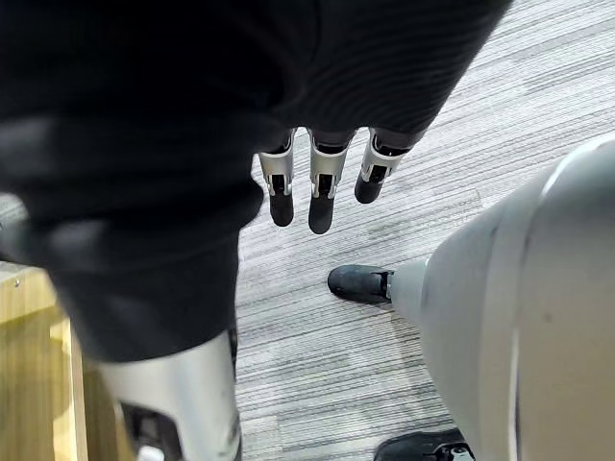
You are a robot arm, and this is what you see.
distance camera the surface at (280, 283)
0.599 meters.
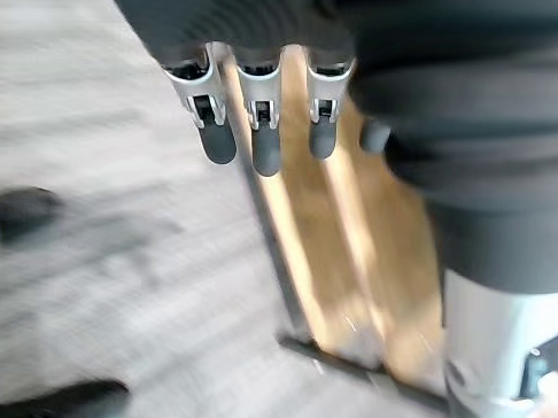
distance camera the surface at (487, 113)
0.061 meters.
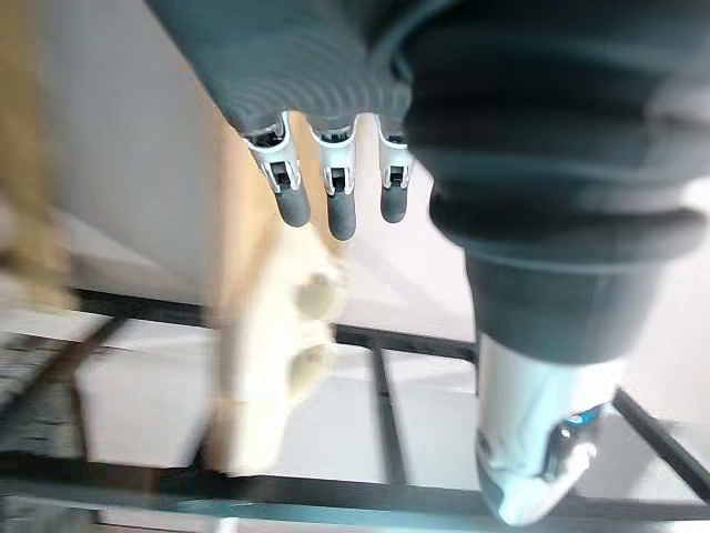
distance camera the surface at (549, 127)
0.041 meters.
